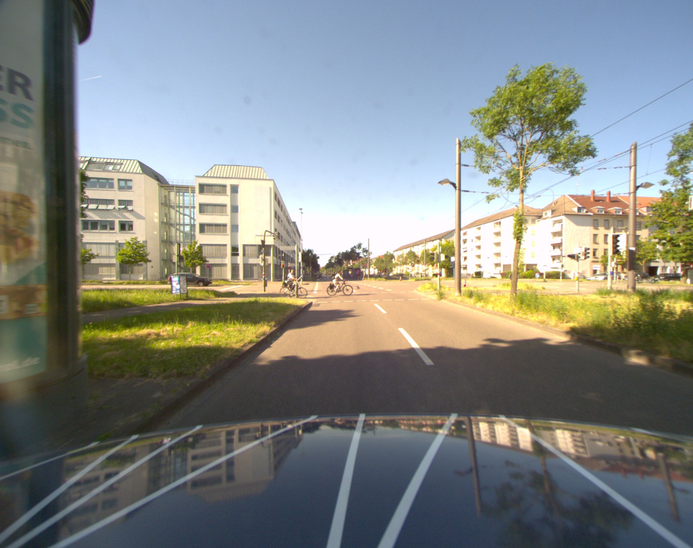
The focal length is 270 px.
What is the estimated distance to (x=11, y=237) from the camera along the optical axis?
93.8 inches

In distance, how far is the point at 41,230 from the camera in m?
2.56

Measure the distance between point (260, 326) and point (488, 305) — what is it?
25.7 ft

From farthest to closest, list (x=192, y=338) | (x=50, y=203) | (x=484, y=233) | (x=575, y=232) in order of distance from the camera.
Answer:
(x=484, y=233)
(x=575, y=232)
(x=192, y=338)
(x=50, y=203)

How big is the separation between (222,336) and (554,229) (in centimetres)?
7133

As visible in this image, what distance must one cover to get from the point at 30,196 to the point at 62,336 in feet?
4.11

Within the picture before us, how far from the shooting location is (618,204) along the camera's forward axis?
60.3m

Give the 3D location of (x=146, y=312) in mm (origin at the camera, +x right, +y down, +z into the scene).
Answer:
(-7536, 1449, 10734)

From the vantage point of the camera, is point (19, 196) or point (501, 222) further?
point (501, 222)

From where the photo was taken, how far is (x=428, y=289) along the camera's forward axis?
21054 mm

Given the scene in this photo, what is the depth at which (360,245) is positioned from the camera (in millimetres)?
64911

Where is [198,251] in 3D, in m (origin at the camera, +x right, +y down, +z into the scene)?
(-25.26, -3.84, 48.27)

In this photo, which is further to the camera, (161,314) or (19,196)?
(161,314)

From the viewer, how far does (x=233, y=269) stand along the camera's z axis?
50.8 m

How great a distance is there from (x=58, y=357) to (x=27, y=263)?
2.87 feet

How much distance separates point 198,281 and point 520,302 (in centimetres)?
3457

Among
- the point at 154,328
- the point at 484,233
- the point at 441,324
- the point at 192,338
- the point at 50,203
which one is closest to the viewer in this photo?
the point at 50,203

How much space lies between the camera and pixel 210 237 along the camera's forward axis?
50061 millimetres

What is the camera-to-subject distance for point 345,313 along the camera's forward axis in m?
11.4

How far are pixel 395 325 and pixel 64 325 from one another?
7080mm

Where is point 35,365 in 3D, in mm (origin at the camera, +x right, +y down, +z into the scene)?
(-2690, 799, 2519)

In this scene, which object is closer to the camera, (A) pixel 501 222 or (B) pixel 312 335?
(B) pixel 312 335

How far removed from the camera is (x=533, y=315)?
7332mm
